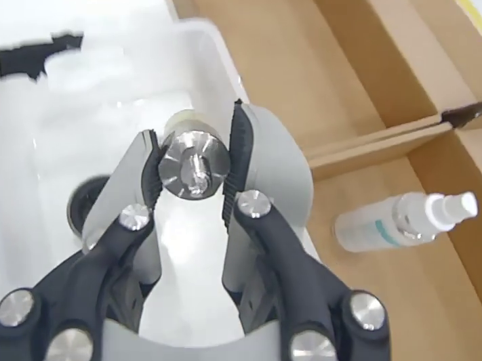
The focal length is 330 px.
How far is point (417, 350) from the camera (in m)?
0.29
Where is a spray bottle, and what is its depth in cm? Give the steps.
Location: (403, 217)
Edge pixels: (400, 195), (412, 246)
Span in pixels = √((412 − 400)² + (246 − 195)²) = 52 px
Real span ≈ 4.0 cm
Depth = focal length × real span / span in pixels = 330 × 4.0 / 52 = 25.4 cm
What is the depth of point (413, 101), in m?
0.35
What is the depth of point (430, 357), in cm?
28.6
